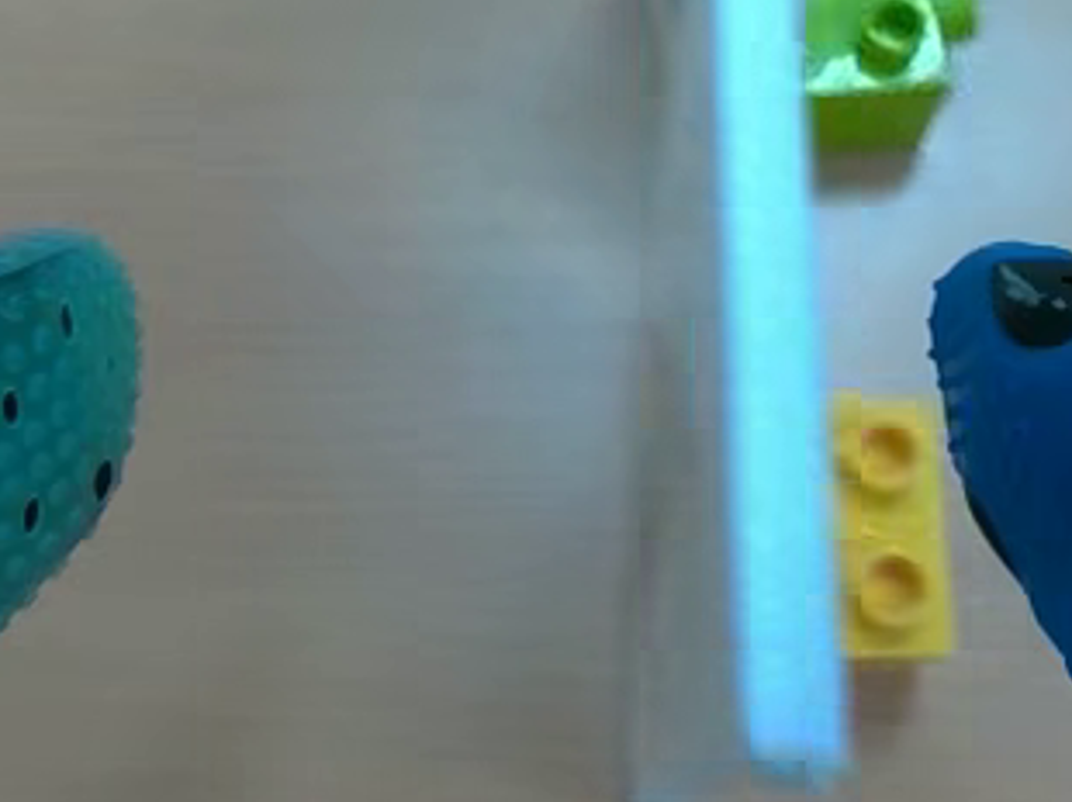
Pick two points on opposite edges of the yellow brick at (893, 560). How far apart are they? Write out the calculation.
Actual size ≈ 3.6 cm
Endpoints: (883, 396), (900, 662)
Size in pixels = √((900 − 883)² + (662 − 396)²) = 267 px
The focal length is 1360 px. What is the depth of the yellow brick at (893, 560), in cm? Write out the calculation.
Depth = focal length × actual size ÷ size in pixels = 1360 × 3.6 ÷ 267 = 18.3 cm
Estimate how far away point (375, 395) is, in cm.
20.0
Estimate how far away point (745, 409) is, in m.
0.077
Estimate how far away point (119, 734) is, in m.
0.181
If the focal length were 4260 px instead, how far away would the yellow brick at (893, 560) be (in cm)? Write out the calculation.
Depth = focal length × actual size ÷ size in pixels = 4260 × 3.6 ÷ 267 = 57.4 cm
